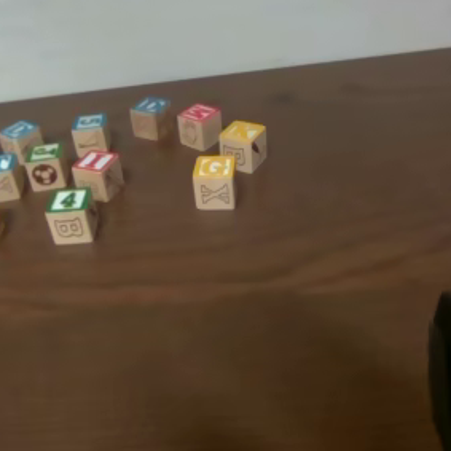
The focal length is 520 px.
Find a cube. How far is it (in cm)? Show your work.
Position in the image: (215, 166)
Edges: (214, 156), (214, 209)
Size in pixels = 209 − 156 = 53 px
Real size ≈ 4.0 cm
Distance from the camera = focal length × real size / size in pixels = 520 × 4.0 / 53 = 39.2 cm
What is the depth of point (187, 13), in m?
0.584
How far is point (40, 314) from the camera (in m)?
0.333
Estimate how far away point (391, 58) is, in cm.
59.6
